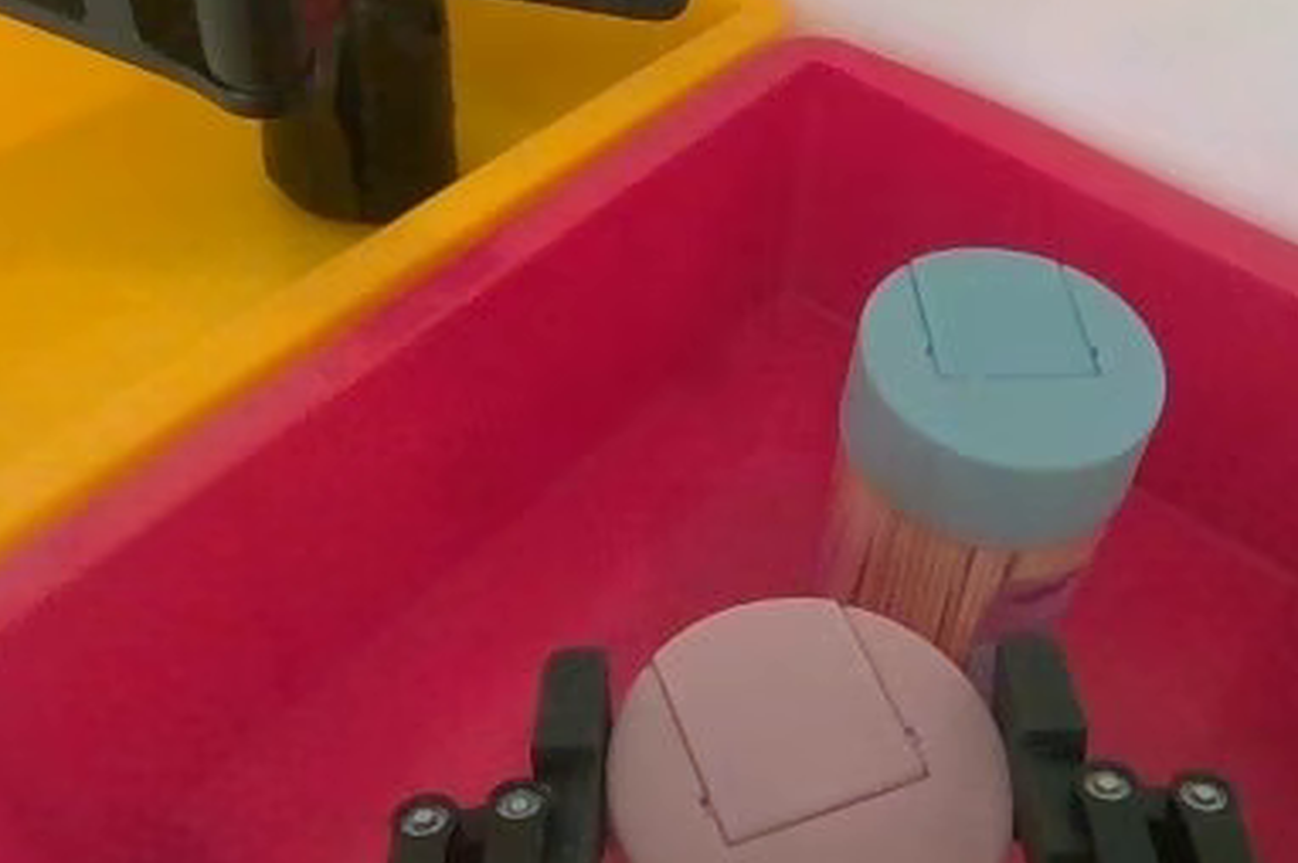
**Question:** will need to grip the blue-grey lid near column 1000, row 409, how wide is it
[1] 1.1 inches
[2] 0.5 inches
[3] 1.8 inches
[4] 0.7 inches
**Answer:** [3]

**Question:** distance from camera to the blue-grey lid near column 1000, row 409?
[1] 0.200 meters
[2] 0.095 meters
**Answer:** [1]

